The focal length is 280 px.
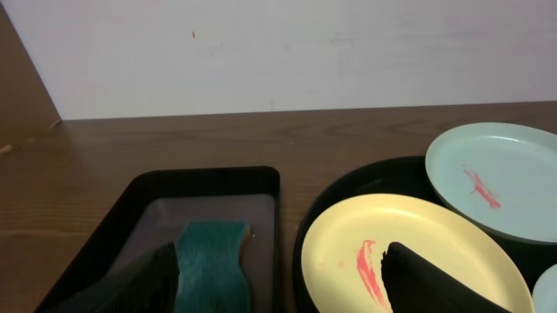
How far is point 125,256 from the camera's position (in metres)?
0.302

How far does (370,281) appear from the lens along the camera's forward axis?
0.844 feet

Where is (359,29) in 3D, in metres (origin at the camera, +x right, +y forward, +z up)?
(0.148, 0.523, 0.238)

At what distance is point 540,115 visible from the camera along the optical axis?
532 millimetres

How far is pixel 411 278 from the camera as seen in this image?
7.7 cm

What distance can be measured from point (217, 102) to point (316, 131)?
22.9 centimetres

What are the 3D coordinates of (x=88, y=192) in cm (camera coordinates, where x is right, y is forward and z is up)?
(-28.0, 40.8, -5.2)

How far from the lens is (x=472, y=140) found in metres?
0.392

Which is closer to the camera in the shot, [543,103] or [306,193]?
[306,193]

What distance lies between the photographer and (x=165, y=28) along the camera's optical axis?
1.744 ft

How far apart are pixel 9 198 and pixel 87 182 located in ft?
0.340

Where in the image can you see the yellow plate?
[409, 243]

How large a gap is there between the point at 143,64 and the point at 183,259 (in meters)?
0.457

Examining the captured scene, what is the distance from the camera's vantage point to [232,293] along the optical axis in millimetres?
230

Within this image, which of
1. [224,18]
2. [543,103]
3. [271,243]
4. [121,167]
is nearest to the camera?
[271,243]

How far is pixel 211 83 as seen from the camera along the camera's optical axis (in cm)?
58.6

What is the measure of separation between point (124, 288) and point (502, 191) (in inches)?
15.73

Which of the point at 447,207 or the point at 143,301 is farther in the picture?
the point at 447,207
